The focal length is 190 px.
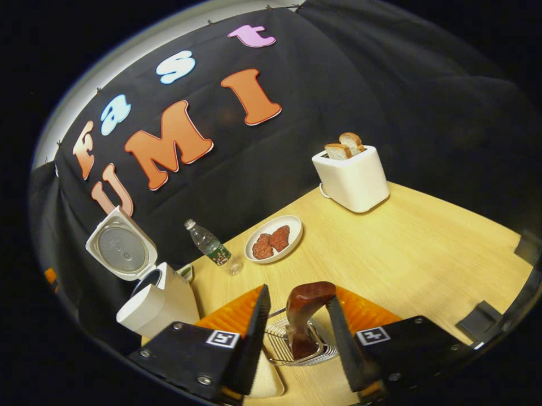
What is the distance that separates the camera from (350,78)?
2.001 ft

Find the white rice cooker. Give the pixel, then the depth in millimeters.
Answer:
(159, 301), 282 millimeters

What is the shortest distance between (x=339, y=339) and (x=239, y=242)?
657 mm

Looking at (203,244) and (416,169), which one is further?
(416,169)

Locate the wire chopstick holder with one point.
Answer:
[278, 347]

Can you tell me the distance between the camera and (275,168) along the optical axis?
76.5cm

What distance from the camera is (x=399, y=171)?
0.762m

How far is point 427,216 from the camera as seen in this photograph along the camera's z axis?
28.2 cm

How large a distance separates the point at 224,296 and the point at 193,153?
23.94 inches

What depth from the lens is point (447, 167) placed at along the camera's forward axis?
18.40 inches

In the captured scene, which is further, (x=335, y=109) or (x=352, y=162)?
(x=335, y=109)

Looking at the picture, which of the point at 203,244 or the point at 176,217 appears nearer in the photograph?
the point at 203,244

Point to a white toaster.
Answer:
[350,179]

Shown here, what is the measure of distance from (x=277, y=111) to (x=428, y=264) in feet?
2.510

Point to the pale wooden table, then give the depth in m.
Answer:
(416, 254), 0.236 m

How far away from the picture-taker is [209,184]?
743 millimetres

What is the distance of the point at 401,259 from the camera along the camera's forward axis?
0.820 feet

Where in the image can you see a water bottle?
(210, 248)

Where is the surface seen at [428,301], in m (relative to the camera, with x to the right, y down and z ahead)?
(0.220, 0.164, 0.147)

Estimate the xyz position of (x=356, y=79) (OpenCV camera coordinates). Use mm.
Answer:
(381, -689, 610)

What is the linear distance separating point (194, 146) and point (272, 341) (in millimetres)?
768

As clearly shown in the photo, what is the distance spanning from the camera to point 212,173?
0.729 meters

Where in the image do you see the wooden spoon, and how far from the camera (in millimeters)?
(304, 316), 116 millimeters
